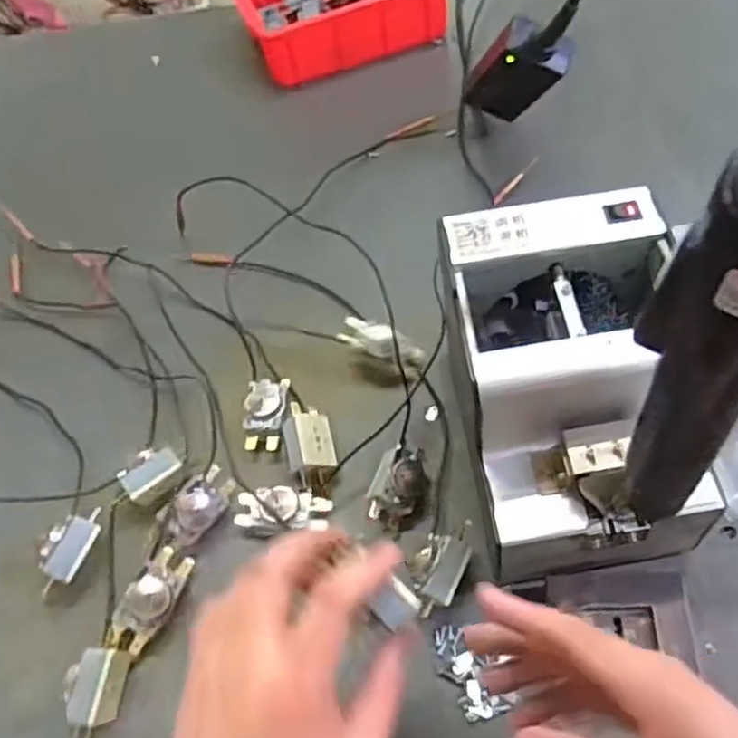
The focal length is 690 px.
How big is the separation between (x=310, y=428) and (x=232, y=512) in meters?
0.075

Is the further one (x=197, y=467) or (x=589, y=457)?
(x=197, y=467)

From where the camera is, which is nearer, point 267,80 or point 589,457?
point 589,457

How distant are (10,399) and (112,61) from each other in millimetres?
403

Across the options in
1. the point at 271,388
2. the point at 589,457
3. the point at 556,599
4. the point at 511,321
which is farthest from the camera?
the point at 271,388

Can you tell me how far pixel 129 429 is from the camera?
512 mm

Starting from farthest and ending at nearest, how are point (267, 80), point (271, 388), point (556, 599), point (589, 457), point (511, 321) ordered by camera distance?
1. point (267, 80)
2. point (271, 388)
3. point (511, 321)
4. point (556, 599)
5. point (589, 457)

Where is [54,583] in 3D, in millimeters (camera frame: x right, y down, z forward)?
(-194, 135, 457)

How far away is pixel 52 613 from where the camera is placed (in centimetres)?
45.4

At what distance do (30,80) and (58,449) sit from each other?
18.58 inches

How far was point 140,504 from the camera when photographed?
483mm

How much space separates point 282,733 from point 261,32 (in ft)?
1.988

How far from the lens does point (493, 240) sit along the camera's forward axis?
0.384m

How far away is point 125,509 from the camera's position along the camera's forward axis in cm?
48.1

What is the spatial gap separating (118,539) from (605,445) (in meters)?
0.318

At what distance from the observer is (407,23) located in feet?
2.230

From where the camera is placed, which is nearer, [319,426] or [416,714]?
[416,714]

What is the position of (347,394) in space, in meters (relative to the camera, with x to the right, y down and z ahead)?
(-0.014, 0.019, 0.526)

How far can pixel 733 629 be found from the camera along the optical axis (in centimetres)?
39.0

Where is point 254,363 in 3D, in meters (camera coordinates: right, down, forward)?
(-0.081, -0.004, 0.520)

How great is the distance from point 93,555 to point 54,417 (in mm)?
121

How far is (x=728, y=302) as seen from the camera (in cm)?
18.6

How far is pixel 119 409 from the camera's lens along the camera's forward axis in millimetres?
524
